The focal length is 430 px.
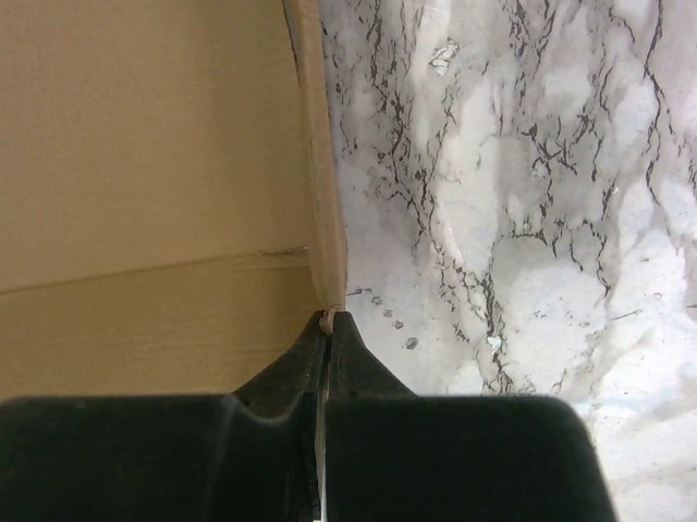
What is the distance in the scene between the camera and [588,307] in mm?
185

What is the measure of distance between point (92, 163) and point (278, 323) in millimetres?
101

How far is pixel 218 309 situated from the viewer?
0.577ft

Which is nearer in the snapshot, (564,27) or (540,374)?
(564,27)

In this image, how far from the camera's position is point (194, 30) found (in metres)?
0.154

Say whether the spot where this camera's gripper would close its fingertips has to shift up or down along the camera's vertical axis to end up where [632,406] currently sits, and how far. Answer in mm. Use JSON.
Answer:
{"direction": "down", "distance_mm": 49}

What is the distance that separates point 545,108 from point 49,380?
22.2 cm

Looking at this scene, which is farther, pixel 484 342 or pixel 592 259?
pixel 484 342

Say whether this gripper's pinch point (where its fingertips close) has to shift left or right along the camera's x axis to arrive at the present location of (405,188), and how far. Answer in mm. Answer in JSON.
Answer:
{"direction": "right", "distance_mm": 27}

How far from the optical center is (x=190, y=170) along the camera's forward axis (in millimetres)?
171

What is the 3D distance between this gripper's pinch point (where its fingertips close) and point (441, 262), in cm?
6.0

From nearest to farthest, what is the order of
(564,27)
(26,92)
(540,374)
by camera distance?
(564,27)
(26,92)
(540,374)

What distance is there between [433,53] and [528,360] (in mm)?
140

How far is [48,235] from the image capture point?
0.605ft

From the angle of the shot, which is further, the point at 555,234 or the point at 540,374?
the point at 540,374

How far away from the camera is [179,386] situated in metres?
0.169

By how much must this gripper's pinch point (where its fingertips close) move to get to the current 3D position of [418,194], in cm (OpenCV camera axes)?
(3.3, -4.8, 2.3)

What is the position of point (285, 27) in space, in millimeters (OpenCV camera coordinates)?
(-24, -85, 152)

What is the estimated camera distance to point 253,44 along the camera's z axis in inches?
6.06

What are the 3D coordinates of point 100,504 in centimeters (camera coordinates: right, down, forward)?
(-1.7, 1.6, 2.8)

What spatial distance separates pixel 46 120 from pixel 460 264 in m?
0.178

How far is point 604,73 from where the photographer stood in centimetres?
14.8

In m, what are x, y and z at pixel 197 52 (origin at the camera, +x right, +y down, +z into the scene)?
(-0.057, -0.078, 0.156)

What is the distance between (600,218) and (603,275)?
0.026 metres

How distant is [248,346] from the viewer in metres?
0.169

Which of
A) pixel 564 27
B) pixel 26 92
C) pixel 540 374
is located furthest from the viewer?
pixel 540 374

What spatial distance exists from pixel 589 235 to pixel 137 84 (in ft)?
0.615
